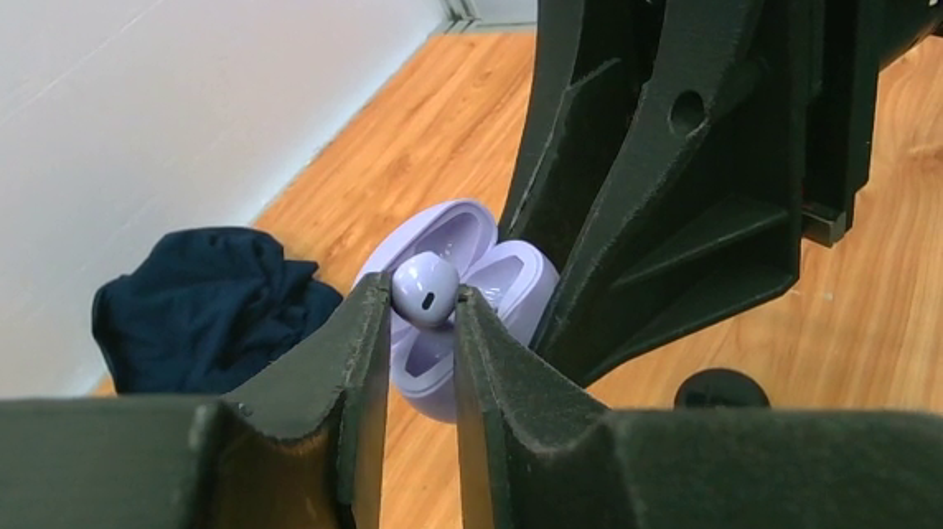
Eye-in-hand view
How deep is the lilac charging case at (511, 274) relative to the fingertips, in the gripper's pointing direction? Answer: 1.1 cm
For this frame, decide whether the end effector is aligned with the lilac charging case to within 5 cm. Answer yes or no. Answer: yes
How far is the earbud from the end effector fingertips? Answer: 1.2 cm
